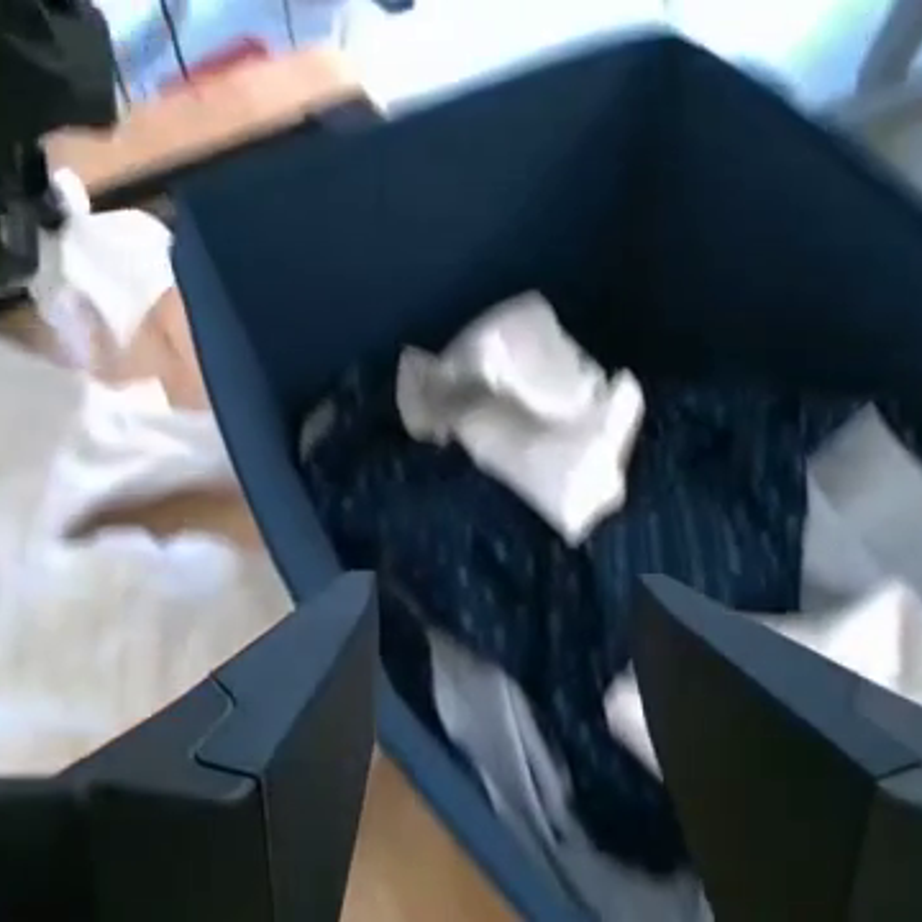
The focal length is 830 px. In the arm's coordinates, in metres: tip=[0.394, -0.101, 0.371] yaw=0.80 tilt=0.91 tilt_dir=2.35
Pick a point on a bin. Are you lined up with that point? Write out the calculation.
Bin: pixel (723, 177)
Where the gripper would land if it went straight down: (425, 882)
Error right in the image ≈ 0.136 m
Error up in the image ≈ 0.287 m
Image right, in the arm's axes = (cos(yaw), sin(yaw)) = (cos(0.80), sin(0.80)) = (0.697, 0.717)
Image up, in the arm's axes = (-sin(yaw), cos(yaw)) = (-0.717, 0.697)
Move = error right × image right + error up × image up = 0.136 × (0.697, 0.717) + 0.287 × (-0.717, 0.697) = (-0.111, 0.298) m
Target = tip + move = (0.394, -0.101) + (-0.111, 0.298) = (0.283, 0.197) m
Distance to move = √((-0.111)² + 0.298²) = 0.318 m
Lined up (within 0.02 m)? 0.318 ≥ 0.02, so no
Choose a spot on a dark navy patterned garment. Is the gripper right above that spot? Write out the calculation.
Dark navy patterned garment: pixel (723, 487)
Where the gripper would land if it went straight down: (425, 882)
Error right in the image ≈ 0.114 m
Error up in the image ≈ 0.127 m
Image right, in the arm's axes = (cos(yaw), sin(yaw)) = (cos(0.80), sin(0.80)) = (0.697, 0.717)
Image up, in the arm's axes = (-sin(yaw), cos(yaw)) = (-0.717, 0.697)
Move = error right × image right + error up × image up = 0.114 × (0.697, 0.717) + 0.127 × (-0.717, 0.697) = (-0.012, 0.170) m
Target = tip + move = (0.394, -0.101) + (-0.012, 0.170) = (0.382, 0.069) m
Distance to move = √((-0.012)² + 0.170²) = 0.170 m
Lined up (within 0.02 m)? 0.170 ≥ 0.02, so no
